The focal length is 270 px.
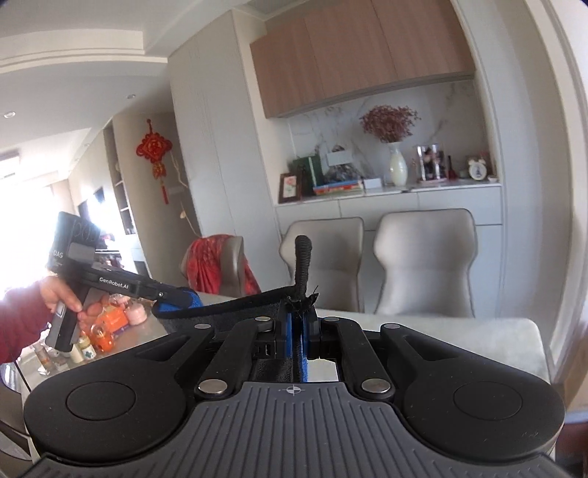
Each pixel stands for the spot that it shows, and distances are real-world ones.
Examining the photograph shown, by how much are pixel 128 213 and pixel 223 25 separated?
2.182m

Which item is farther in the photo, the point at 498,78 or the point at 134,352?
the point at 498,78

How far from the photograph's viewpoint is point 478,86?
3.215 ft

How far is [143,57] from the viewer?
147.6cm

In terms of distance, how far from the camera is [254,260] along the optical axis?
1760 millimetres

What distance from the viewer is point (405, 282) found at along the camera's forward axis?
1.098 m

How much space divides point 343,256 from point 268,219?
58.7cm

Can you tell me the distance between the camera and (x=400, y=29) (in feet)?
3.234

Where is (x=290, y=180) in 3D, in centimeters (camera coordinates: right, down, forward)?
(-2.6, -37.3, 158.2)

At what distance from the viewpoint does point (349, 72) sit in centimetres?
120.4

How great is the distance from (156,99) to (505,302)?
10.934 feet

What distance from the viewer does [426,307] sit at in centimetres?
103.4

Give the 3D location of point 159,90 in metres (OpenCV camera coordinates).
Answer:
(-1.322, -1.497, 2.138)

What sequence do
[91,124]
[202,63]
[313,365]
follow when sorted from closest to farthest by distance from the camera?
[313,365], [202,63], [91,124]

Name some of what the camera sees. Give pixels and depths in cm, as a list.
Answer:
- red cloth (215, 265): 136.5 cm
- red knot ornament (154, 151): 270.5 cm

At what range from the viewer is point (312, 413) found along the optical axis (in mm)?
47

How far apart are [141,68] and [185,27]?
54.0cm

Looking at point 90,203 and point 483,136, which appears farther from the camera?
point 90,203
